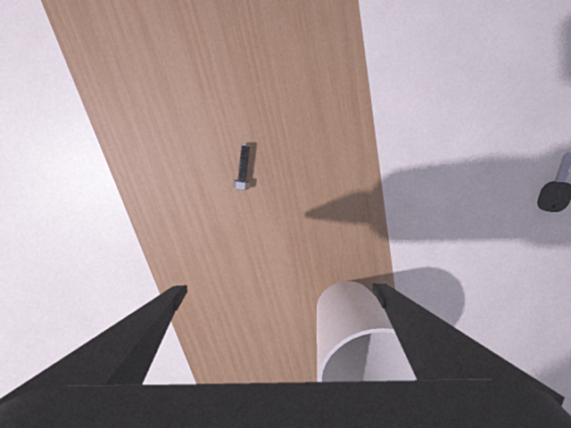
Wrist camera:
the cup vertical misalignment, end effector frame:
11.7cm down
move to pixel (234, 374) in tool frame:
4.9cm left; 16.7cm down; 10.2cm forward
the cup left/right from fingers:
7.8cm right
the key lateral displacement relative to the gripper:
24.8cm right
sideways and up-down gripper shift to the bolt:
3.0cm left; 4.8cm up
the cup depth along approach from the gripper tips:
7.6cm
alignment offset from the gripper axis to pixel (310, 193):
2.6cm right; 2.5cm up
